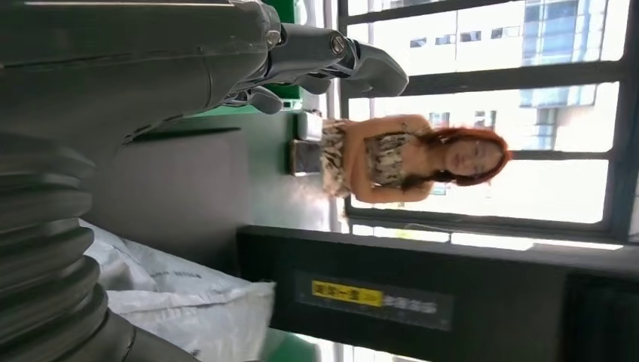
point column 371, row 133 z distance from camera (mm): 1267
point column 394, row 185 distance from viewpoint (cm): 129.7
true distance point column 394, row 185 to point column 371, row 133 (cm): 23.0
